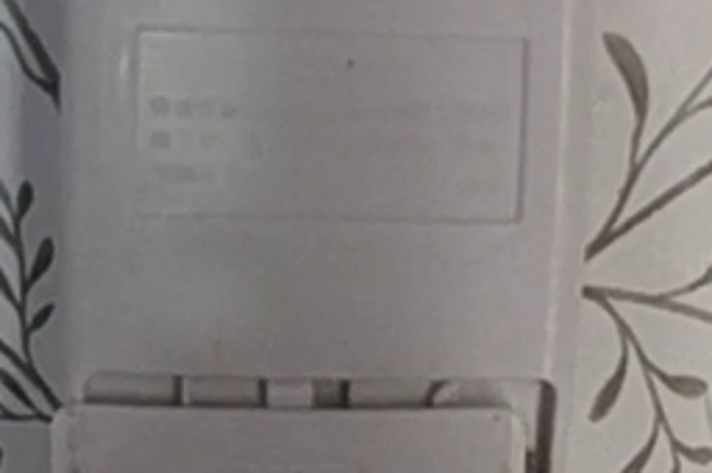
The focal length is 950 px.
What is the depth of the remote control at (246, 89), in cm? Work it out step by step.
Physical size ≈ 5.0 cm
Edge pixels: (65, 86), (576, 96)
Size in the image = √((576 − 65)² + (96 − 86)²) = 511 px
Depth = focal length × physical size ÷ size in the image = 950 × 5.0 ÷ 511 = 9.3 cm
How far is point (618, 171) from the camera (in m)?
0.109
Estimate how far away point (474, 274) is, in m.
0.089
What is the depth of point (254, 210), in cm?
8.8
